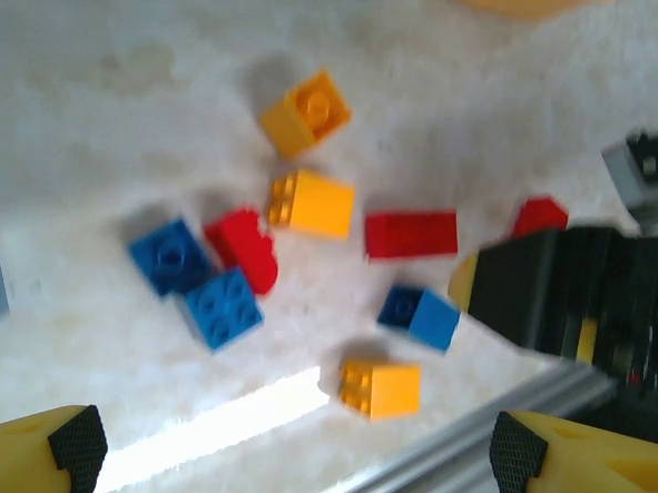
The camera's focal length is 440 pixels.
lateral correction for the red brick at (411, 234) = right
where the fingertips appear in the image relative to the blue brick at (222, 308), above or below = below
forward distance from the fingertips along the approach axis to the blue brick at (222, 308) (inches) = 4.6
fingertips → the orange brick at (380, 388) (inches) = 7.3
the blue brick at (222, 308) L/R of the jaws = left
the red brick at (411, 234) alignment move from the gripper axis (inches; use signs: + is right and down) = (3.0, 1.3)
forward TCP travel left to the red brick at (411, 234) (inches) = 8.0
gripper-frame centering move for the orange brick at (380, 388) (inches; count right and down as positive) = (2.0, 4.4)
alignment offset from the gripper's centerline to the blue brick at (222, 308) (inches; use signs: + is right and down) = (-1.5, 1.6)
